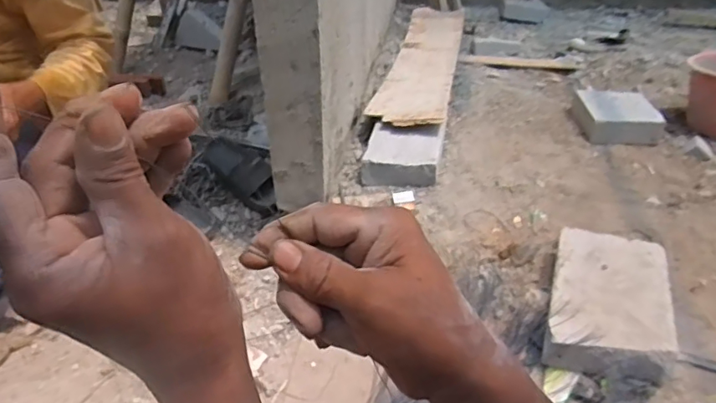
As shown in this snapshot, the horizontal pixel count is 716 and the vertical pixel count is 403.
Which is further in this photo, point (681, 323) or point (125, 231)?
point (681, 323)

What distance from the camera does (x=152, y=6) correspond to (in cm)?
248.5

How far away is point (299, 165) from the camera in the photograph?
1.073 meters

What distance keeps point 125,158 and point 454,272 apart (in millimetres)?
957

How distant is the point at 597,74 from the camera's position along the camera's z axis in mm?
1941

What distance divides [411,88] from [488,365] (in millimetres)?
1480

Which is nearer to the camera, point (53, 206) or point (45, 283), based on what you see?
point (45, 283)

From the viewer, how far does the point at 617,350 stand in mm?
838

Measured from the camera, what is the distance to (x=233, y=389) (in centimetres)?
22.9

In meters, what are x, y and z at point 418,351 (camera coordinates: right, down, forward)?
(0.028, 0.070, 0.245)

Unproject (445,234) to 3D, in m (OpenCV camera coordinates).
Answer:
(0.204, 0.077, 1.222)

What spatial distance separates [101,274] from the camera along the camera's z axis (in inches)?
7.95

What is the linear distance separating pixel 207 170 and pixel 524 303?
2.746 ft

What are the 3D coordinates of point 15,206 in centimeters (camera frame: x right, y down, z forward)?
(-12.7, 0.2, 19.4)

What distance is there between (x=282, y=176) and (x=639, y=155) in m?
0.975

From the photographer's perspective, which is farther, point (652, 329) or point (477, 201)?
point (477, 201)

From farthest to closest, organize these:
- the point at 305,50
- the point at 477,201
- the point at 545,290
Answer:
1. the point at 477,201
2. the point at 545,290
3. the point at 305,50

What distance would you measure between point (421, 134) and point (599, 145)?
0.502 m

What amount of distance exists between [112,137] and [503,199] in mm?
1189

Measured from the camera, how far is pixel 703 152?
1386mm

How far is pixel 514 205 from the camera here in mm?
1292

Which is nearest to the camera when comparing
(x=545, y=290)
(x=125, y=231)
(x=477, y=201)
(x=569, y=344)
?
(x=125, y=231)

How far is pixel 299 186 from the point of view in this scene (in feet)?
3.620
